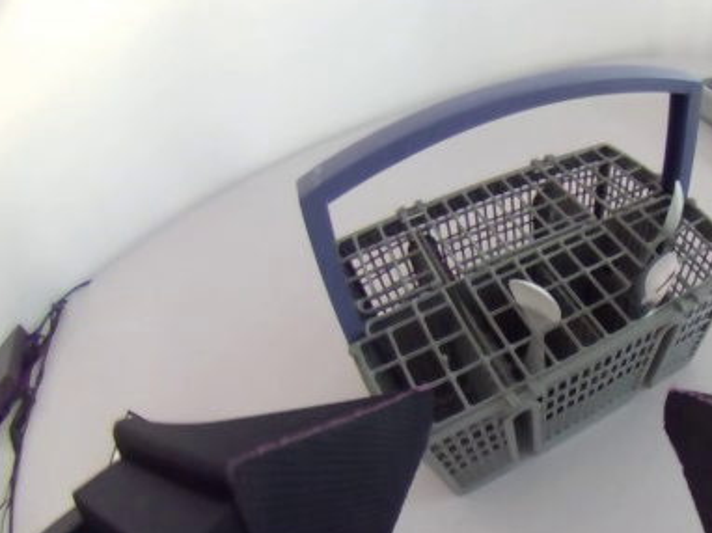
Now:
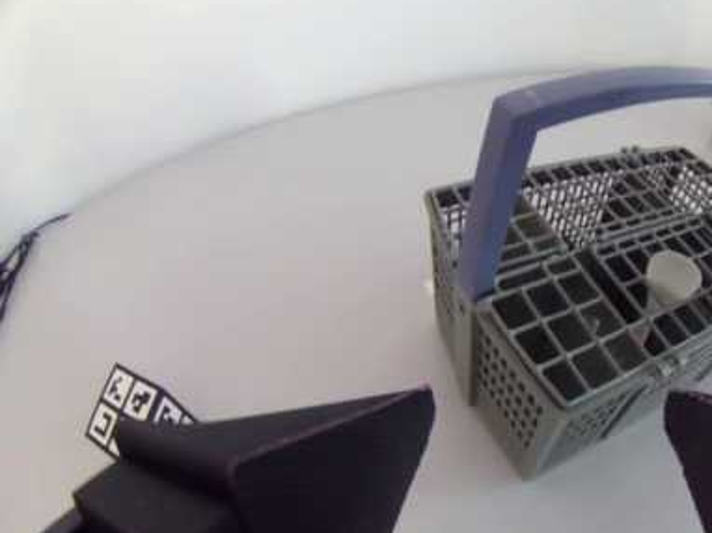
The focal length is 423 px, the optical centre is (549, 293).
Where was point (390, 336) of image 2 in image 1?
[348, 367]
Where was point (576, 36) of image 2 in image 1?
[541, 35]
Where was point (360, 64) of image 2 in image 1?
[328, 105]
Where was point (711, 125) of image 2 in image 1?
hidden
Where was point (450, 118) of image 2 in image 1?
hidden
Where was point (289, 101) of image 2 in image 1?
[270, 151]
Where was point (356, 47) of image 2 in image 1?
[321, 90]
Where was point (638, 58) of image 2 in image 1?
[614, 45]
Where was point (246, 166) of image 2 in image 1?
[235, 220]
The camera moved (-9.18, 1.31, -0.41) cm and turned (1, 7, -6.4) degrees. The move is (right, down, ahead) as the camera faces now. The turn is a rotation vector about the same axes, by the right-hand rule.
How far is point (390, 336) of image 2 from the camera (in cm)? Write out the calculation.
Same point in image 1: (348, 367)
Lens distortion: too large to triangulate
Estimated depth: about 29.9 cm
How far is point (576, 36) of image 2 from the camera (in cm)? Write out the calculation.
Same point in image 1: (541, 35)
Lens distortion: too large to triangulate
Estimated depth: about 65.2 cm
